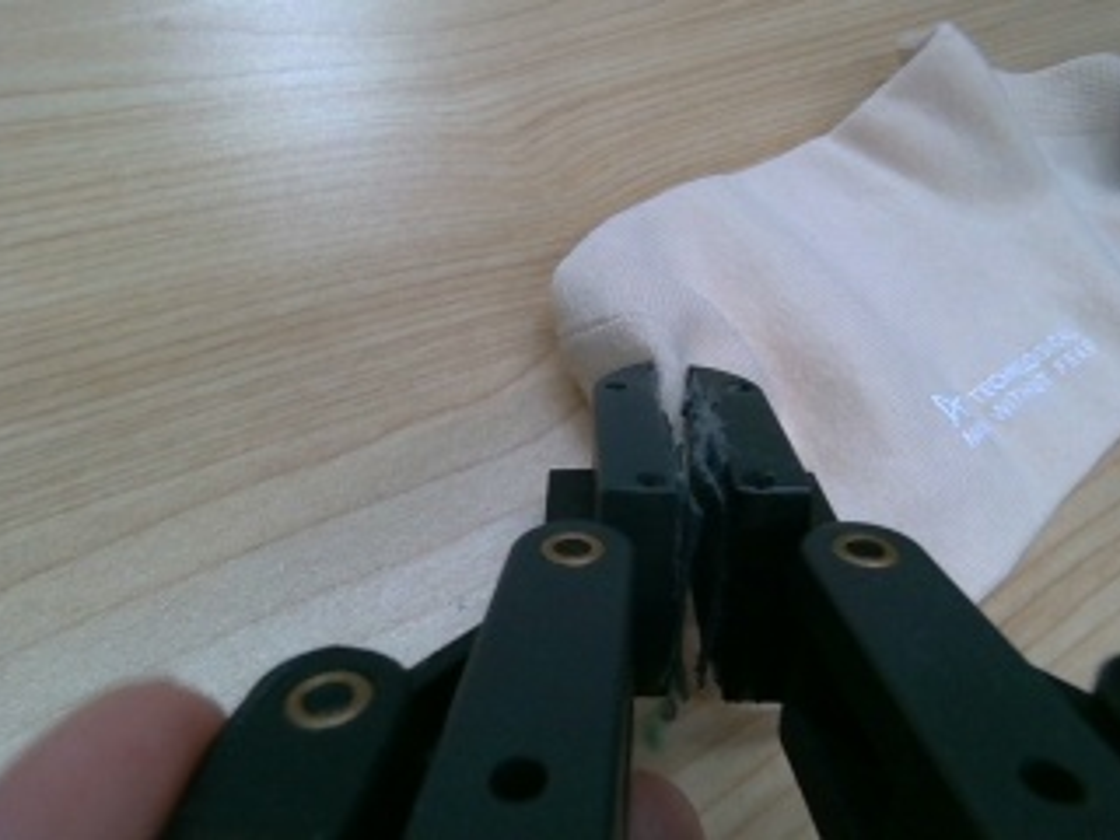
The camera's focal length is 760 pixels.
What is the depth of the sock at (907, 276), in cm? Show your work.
True span ≈ 8.2 cm
Edge pixels: (790, 152), (1088, 468)
Apparent span = sqrt((1088 - 790)^2 + (468 - 152)^2) = 434 px
Distance = focal length * true span / apparent span = 760 * 8.2 / 434 = 14.4 cm
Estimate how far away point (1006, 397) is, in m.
0.125
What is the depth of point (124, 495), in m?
0.100
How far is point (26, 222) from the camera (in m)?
0.117
